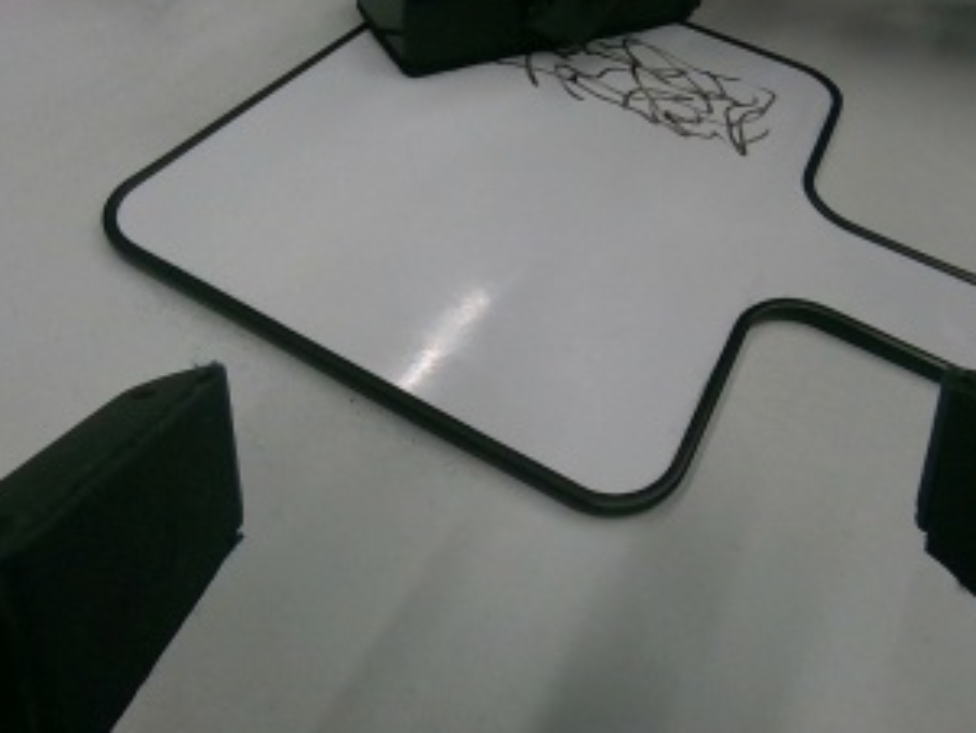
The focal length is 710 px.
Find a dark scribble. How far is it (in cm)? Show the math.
Pixel: (624, 72)
Opposite edges: (555, 52), (761, 122)
Apparent size = √((761 - 555)² + (122 - 52)²) = 218 px
True size ≈ 7.6 cm
Distance from the camera = focal length × true size / apparent size = 710 × 7.6 / 218 = 24.8 cm
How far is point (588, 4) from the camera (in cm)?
23.2
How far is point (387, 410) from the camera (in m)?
0.159
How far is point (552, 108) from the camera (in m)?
0.230
